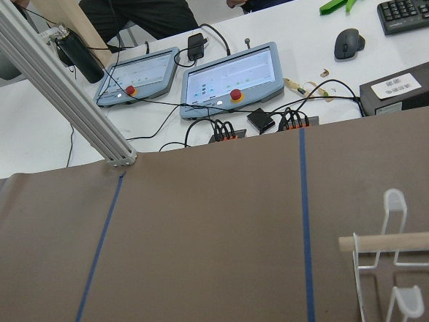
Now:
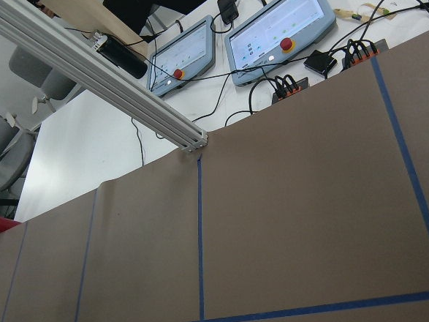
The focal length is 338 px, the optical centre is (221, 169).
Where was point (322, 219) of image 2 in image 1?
[219, 262]
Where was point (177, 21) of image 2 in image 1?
[146, 43]
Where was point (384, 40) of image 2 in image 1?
[317, 117]
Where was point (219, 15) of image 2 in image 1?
[186, 50]
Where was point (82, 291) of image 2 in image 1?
out of view
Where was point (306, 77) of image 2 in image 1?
[245, 129]
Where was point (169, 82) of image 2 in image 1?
[119, 95]
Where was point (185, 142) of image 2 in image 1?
[112, 156]
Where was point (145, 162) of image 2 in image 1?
[69, 165]
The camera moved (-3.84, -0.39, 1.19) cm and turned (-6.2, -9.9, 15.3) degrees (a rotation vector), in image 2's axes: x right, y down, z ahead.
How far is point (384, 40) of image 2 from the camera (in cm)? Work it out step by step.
Match in image 1: (317, 117)
Lens distortion: small
With the camera's turn undone = (317, 117) rotated by (6.2, 9.9, -15.3) degrees = (363, 40)
Parallax in x = 363 − 384 = -21 px
Pixels from centre = 363 − 221 = 142 px
Depth = (focal length × move right − pixels from centre × move ahead) / parallax = (338 × (-3.84) − 142 × 1.19) / (-21) = (-1297.92 − 168.98) / (-21) = -1466.9 / (-21) = 69.9 cm
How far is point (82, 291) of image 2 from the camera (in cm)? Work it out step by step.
Match in image 1: out of view, so can't triangulate
Depth ≈ 85.2 cm
